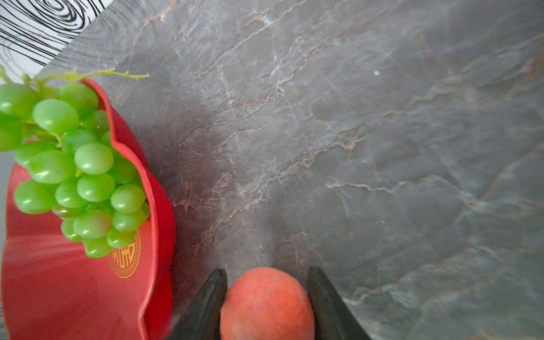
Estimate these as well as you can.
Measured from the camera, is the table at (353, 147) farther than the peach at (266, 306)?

yes

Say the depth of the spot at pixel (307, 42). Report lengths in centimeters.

11.3

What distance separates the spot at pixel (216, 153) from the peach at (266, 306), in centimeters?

9.6

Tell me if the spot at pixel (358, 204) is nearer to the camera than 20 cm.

yes

